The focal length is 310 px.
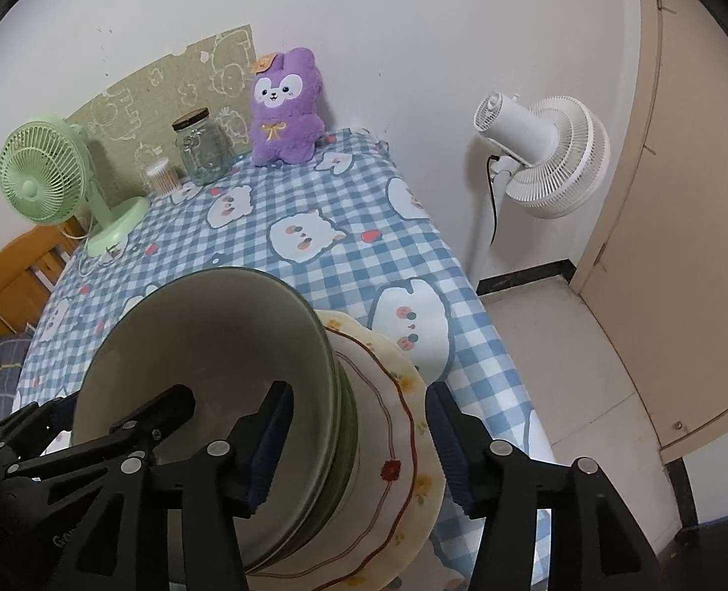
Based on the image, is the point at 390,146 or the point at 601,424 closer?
the point at 390,146

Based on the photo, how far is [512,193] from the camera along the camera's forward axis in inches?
22.69

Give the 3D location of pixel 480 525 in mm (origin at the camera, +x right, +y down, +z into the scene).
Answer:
(77, 149, 148)

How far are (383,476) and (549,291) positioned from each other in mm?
1298

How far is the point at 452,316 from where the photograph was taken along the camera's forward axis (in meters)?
0.26

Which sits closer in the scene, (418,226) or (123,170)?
(418,226)

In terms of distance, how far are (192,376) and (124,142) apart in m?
0.64

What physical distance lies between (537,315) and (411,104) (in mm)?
930

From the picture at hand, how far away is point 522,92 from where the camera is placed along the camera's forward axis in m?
0.56

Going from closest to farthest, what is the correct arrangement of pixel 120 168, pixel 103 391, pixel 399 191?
pixel 103 391
pixel 399 191
pixel 120 168

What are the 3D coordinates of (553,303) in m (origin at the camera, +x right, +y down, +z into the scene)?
(0.798, 0.023, 1.116)

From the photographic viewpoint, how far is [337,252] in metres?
0.33

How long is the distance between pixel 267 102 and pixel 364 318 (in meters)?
0.42

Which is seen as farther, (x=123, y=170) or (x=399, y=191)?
(x=123, y=170)

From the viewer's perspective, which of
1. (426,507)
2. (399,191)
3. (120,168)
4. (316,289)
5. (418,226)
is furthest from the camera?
(120,168)

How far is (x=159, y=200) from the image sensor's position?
50.8 cm

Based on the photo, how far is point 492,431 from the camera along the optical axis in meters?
0.19

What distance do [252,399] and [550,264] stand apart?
131.5 cm

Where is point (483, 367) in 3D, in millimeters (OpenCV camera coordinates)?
(94, 55, 223)

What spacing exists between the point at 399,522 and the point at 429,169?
73.2 centimetres

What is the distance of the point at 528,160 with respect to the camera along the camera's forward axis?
1.670ft

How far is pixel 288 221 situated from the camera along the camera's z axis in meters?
0.38

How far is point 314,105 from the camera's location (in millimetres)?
450
